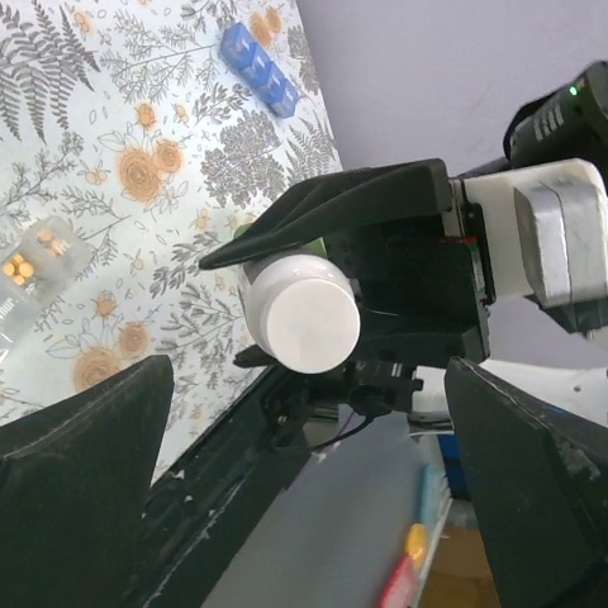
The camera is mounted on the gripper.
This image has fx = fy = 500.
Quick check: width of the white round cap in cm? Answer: 3.9cm
